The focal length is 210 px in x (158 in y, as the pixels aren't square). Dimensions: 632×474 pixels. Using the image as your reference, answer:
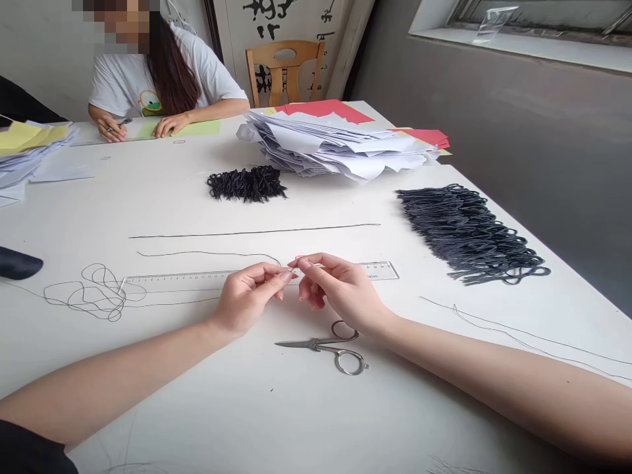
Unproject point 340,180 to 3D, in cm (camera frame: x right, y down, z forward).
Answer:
(4.8, -16.3, 49.2)

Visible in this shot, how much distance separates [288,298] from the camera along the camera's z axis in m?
0.285

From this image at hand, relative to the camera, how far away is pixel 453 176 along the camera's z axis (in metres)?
0.546

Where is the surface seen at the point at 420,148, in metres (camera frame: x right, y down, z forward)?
(0.225, -0.270, 0.571)

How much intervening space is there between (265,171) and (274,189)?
6.0cm

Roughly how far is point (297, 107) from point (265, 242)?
2.657 ft

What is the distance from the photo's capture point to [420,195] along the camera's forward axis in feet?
1.540

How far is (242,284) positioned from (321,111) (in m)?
0.857

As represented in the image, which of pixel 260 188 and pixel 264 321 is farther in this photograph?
pixel 260 188

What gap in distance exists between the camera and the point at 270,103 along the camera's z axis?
1251 mm

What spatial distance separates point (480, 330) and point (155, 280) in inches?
17.38

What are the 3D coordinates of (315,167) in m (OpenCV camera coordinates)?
(-0.005, -0.186, 0.436)

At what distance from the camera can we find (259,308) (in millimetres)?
215

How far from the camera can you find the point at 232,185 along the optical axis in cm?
42.0

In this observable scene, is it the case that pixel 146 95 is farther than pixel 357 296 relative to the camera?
Yes

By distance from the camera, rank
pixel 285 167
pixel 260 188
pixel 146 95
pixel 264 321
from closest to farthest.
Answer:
1. pixel 264 321
2. pixel 260 188
3. pixel 285 167
4. pixel 146 95

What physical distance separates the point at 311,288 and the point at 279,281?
4.2 cm

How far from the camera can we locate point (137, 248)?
301mm

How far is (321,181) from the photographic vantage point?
18.89 inches

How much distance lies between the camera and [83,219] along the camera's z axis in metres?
0.317

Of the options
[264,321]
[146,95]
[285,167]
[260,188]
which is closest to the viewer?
[264,321]

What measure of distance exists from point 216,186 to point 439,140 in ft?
2.078

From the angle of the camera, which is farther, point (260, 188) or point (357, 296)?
point (260, 188)
